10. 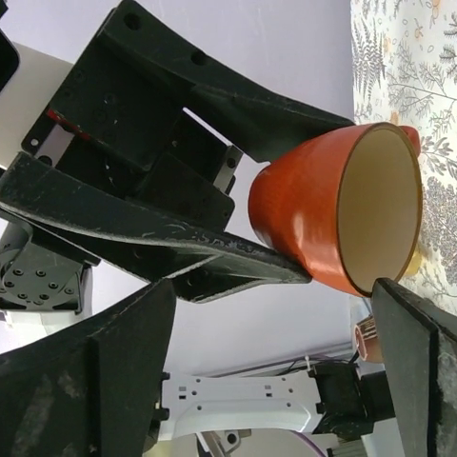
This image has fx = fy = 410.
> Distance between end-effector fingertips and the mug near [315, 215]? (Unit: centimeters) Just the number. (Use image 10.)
3.2
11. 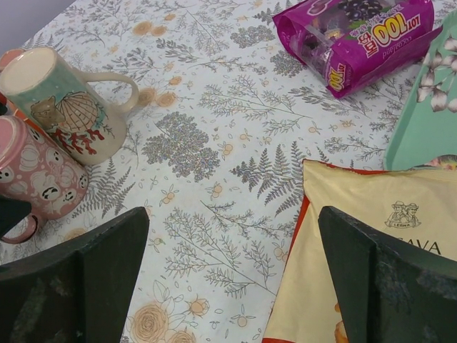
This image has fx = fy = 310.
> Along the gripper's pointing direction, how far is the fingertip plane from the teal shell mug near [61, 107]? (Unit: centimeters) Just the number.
20.7
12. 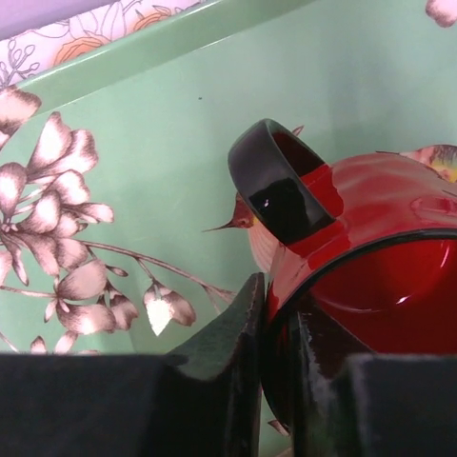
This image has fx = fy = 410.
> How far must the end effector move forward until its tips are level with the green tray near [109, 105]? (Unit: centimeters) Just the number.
9.8
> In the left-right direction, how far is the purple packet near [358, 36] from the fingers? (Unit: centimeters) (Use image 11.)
right by 14.0
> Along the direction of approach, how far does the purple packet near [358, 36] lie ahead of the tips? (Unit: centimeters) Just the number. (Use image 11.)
26.3
